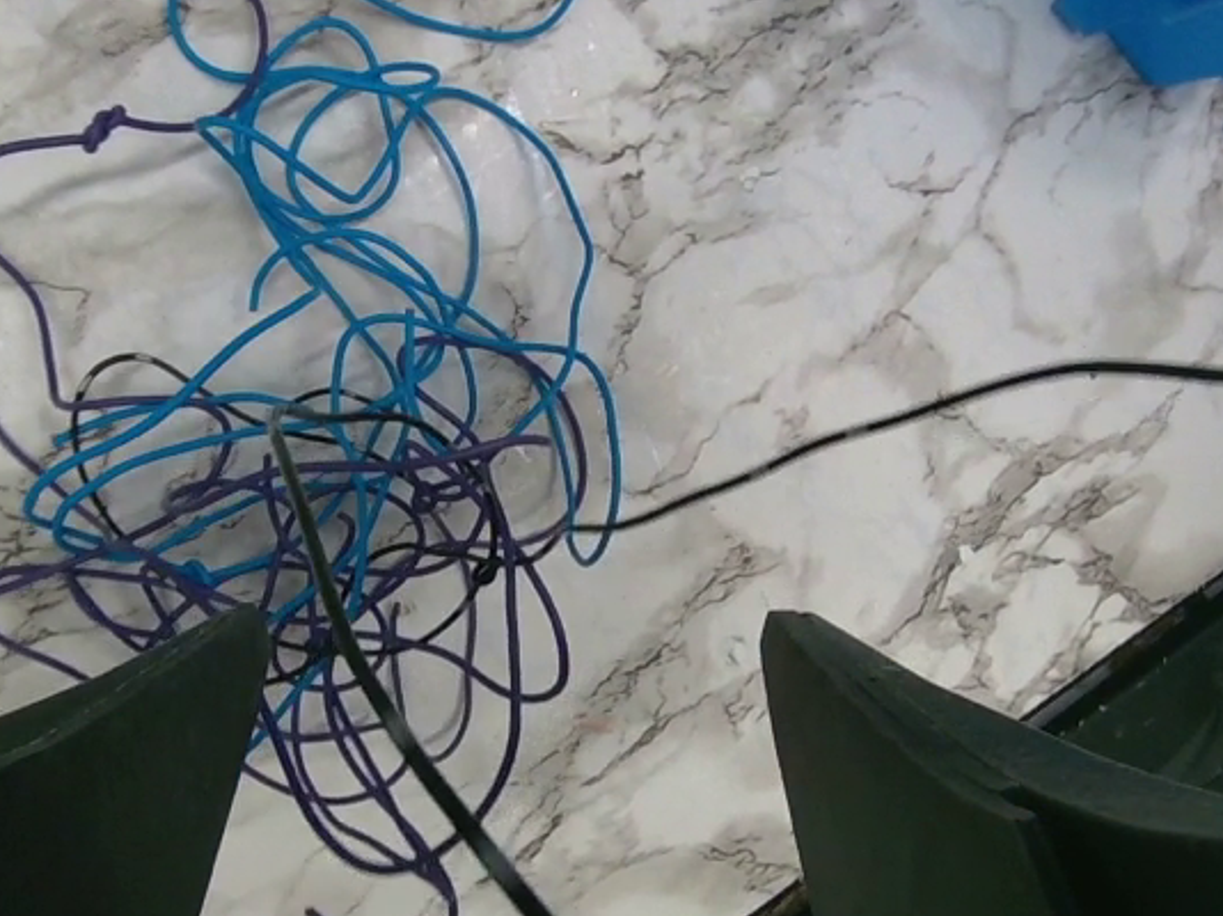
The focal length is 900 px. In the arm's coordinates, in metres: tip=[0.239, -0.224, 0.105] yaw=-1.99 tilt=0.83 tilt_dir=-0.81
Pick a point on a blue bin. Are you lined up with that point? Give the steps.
Blue bin: pixel (1189, 19)
Where the gripper would land, going straight down: (401, 556)
Error right in the image ≈ 0.235 m
Error up in the image ≈ 0.154 m
Image right, in the arm's axes = (cos(yaw), sin(yaw)) = (cos(-1.99), sin(-1.99)) = (-0.407, -0.913)
Image up, in the arm's axes = (-sin(yaw), cos(yaw)) = (0.913, -0.407)
Move = error right × image right + error up × image up = 0.235 × (-0.407, -0.913) + 0.154 × (0.913, -0.407) = (0.045, -0.277) m
Goal = tip + move = (0.239, -0.224) + (0.045, -0.277) = (0.284, -0.501) m
Distance to move = √(0.045² + (-0.277)²) = 0.281 m
Lined up (within 0.02 m)? 0.281 ≥ 0.02, so no
